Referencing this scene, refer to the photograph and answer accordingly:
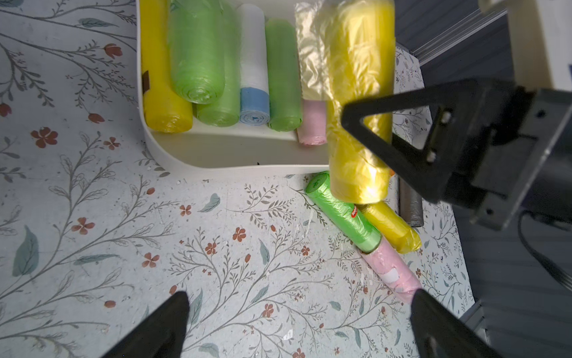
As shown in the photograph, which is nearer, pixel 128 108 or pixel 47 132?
pixel 47 132

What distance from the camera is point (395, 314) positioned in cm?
41.2

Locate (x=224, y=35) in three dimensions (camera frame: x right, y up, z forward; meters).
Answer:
(-0.071, 0.156, 0.262)

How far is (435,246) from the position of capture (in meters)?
0.539

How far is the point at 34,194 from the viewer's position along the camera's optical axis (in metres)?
0.198

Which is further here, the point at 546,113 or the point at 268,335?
the point at 268,335

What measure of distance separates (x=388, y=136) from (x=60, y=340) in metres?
0.293

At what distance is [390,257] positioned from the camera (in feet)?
1.180

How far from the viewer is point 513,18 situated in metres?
0.107

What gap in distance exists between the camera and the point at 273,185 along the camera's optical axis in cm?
32.3

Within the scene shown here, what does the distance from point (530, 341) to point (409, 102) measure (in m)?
0.797

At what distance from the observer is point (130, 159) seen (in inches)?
9.38

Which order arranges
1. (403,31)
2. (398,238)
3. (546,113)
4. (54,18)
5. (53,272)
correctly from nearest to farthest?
(546,113) → (53,272) → (54,18) → (398,238) → (403,31)

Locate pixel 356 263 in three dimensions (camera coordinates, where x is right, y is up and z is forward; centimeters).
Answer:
(12.2, -13.5, 38.3)

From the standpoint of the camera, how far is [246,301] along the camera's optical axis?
27.3cm

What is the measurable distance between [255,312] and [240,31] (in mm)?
325

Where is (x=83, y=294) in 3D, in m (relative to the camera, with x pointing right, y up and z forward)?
(-0.171, -0.092, 0.202)

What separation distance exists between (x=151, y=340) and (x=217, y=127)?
0.239 meters

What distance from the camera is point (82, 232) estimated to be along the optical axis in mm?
209

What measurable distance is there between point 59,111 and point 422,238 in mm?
638

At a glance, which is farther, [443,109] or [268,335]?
[268,335]

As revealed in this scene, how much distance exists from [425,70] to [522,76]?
0.765 metres

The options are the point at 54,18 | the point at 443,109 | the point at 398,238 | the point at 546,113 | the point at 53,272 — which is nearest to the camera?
the point at 546,113
